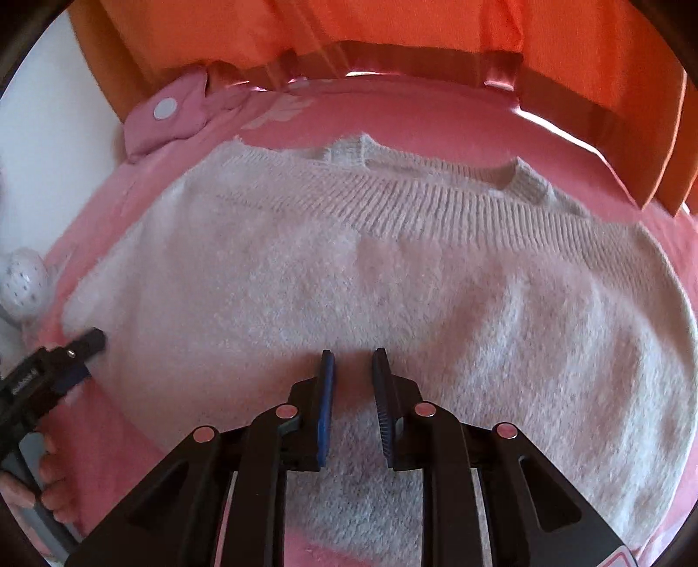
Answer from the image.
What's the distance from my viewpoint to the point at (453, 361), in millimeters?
108 mm
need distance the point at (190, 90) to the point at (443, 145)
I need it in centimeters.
47.1 cm
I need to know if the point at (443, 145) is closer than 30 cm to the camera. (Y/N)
Y
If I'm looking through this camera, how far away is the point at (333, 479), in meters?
0.092 m
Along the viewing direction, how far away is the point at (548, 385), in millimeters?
94 mm
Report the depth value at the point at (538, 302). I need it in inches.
4.4 in
